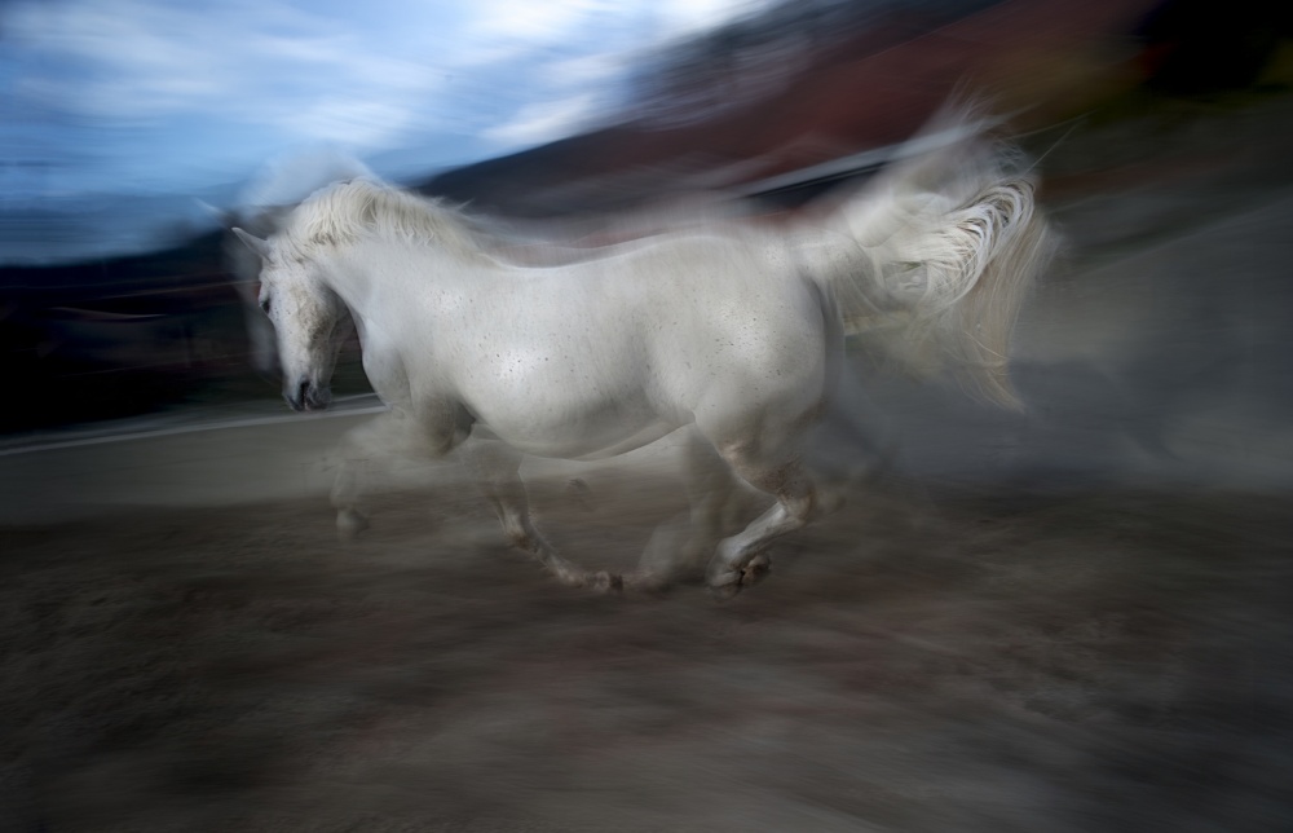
I'm curious how long the white horse near <649, 331> is. Don't use digits. two hundred forty centimetres
How far does the camera sit from the white horse near <649, 331>? Don't use digits. three hundred four centimetres
